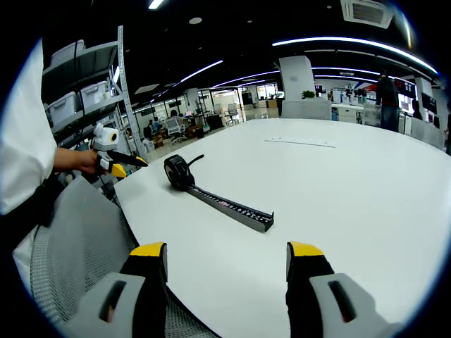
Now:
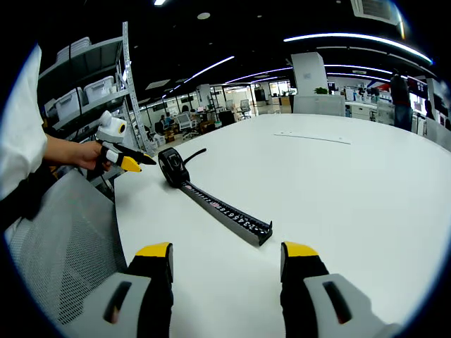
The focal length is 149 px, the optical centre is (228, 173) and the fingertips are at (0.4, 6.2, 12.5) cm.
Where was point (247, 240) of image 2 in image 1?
[254, 228]
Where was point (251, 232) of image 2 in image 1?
[258, 222]
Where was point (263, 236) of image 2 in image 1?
[268, 223]
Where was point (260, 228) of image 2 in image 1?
[264, 217]
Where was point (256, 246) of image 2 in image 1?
[262, 232]
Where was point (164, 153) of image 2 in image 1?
[171, 160]
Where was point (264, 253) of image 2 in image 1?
[269, 237]
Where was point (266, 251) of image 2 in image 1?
[270, 234]
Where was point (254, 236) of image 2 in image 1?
[260, 225]
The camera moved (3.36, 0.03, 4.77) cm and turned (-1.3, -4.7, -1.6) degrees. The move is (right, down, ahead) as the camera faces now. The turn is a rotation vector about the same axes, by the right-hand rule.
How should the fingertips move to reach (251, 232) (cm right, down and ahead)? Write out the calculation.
In image 1: (258, 222)
Lens distortion: small
With the camera's turn undone = (258, 222) rotated by (1.3, 4.7, 1.6) degrees = (269, 220)
Shift in x = 269 - 251 = 18 px
Pixels from centre = 269 - 228 = 41 px
Depth = (focal length × move right - pixels from centre × move ahead) / shift = (149 × 3.36 - 41 × 4.77) / 18 = (500.64 - 195.57) / 18 = 305.07 / 18 = 16.9 cm
Right of the camera ≈ 2.8 cm
Down from the camera ≈ 7.1 cm
From the fingertips = (right, down, depth) - fingertips = (2.8, 7.1, 16.9) - (0.4, 6.2, 12.5) = (2.4, 0.9, 4.4) cm
Is that point where the fingertips would close? no
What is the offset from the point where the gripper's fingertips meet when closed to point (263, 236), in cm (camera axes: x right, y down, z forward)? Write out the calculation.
In image 1: (268, 223)
Lens distortion: small
With the camera's turn undone = (268, 223) rotated by (1.3, 4.7, 1.6) degrees = (280, 222)
Shift in x = 280 - 263 = 17 px
Pixels from centre = 280 - 228 = 52 px
Depth = (focal length × move right - pixels from centre × move ahead) / shift = (149 × 3.36 - 52 × 4.77) / 17 = (500.64 - 248.04) / 17 = 252.6 / 17 = 14.9 cm
Right of the camera ≈ 3.9 cm
Down from the camera ≈ 6.8 cm
From the fingertips = (right, down, depth) - fingertips = (3.9, 6.8, 14.9) - (0.4, 6.2, 12.5) = (3.5, 0.6, 2.4) cm
Is that point where the fingertips would close? no
